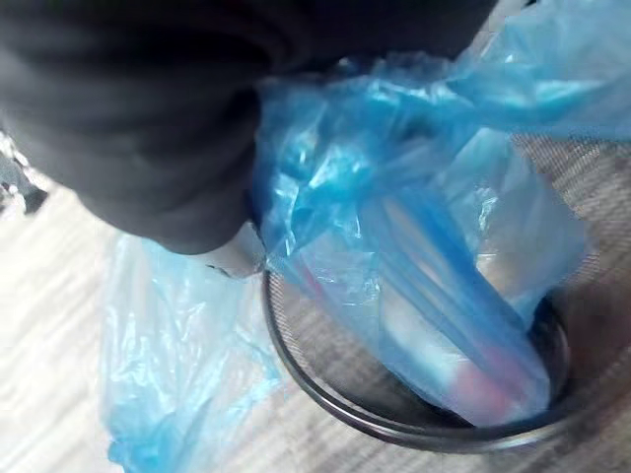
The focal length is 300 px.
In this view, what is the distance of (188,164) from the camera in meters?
0.08

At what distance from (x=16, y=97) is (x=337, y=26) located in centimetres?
7.7

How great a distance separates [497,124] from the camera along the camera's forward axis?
89 millimetres

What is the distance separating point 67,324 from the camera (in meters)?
1.01

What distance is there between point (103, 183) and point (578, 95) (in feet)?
0.48

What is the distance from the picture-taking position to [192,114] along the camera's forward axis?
0.231ft

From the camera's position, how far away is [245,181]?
3.90 inches

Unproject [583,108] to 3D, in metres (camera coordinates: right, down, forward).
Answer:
(0.087, -0.044, 0.092)

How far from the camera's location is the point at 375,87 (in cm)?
9.2

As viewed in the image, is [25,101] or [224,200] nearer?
[25,101]

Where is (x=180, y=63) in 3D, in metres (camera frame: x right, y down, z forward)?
(-0.026, -0.038, 0.062)

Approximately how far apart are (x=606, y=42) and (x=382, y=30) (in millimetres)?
103

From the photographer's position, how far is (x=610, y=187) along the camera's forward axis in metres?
0.30

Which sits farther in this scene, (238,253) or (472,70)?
(238,253)

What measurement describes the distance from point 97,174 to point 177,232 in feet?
0.09

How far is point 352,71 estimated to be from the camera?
93 millimetres

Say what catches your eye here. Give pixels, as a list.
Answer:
- bin (394, 427)

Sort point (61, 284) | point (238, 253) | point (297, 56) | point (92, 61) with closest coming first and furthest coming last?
point (92, 61) → point (297, 56) → point (238, 253) → point (61, 284)
